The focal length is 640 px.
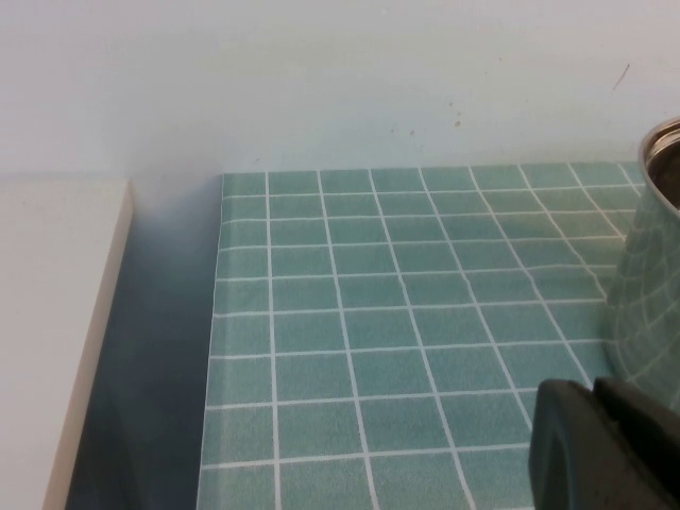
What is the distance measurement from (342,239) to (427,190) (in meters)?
0.117

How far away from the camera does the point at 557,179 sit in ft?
2.073

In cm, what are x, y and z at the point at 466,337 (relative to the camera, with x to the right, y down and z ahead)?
(9.1, 5.1, 44.4)

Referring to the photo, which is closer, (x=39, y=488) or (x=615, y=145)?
(x=39, y=488)

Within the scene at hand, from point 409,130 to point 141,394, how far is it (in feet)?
1.479

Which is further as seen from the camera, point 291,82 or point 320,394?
point 291,82

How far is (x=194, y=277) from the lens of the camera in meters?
0.689

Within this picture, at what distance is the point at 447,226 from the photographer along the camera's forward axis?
557 mm

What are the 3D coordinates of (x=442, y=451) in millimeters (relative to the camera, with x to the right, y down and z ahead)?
(61, 107, 367)

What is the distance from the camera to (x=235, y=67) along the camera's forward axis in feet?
1.826

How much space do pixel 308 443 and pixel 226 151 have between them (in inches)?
12.89

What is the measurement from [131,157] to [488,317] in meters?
0.355

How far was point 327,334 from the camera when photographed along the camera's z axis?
0.442 m

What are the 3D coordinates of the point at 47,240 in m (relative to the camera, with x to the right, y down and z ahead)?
(-0.234, -0.019, 0.524)

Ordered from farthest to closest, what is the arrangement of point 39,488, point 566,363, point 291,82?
1. point 291,82
2. point 566,363
3. point 39,488

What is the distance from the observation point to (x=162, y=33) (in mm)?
532

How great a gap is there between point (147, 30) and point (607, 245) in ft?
1.379

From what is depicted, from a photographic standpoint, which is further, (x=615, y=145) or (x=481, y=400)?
(x=615, y=145)

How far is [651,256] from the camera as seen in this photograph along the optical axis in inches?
14.12

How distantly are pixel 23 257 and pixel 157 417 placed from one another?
0.360 m

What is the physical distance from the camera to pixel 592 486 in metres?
0.077

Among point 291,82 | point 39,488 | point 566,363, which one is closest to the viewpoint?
point 39,488

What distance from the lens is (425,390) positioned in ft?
1.324
